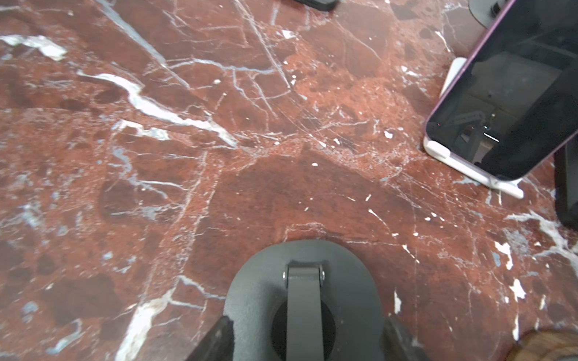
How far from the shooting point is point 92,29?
0.691 feet

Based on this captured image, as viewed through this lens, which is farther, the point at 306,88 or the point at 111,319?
the point at 306,88

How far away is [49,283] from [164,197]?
0.220ft

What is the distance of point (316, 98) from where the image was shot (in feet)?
0.650

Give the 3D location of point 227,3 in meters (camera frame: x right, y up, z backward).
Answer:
(-0.056, 0.152, -0.235)

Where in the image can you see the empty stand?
[301,270]

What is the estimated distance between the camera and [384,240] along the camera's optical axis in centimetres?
15.5

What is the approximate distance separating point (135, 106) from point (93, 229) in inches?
3.26

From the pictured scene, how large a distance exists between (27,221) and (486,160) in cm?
27.9

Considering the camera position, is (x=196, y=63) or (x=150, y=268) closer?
(x=150, y=268)

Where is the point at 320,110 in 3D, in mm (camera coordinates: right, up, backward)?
(25, 51, -194)

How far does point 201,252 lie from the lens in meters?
0.147

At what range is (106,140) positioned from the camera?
0.172 m

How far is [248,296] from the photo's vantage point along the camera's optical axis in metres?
0.130

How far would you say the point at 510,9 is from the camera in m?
0.119

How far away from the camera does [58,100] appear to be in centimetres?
18.2

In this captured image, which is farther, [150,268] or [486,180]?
[486,180]

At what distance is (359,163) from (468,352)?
0.406 ft
